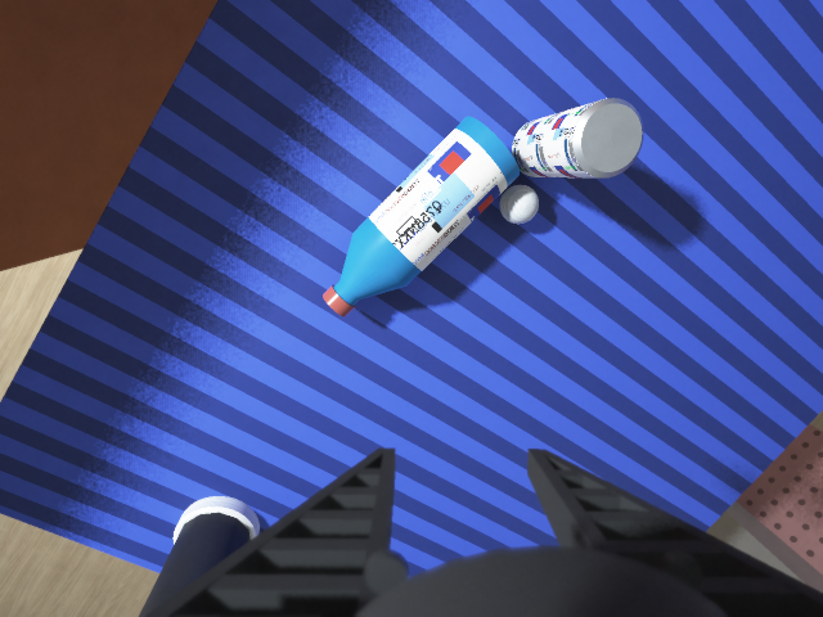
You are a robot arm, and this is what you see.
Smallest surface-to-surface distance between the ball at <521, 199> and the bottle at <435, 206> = 1 centimeter
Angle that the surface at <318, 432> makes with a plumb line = 90°
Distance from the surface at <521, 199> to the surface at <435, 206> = 9 centimeters
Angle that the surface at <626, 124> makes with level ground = 0°
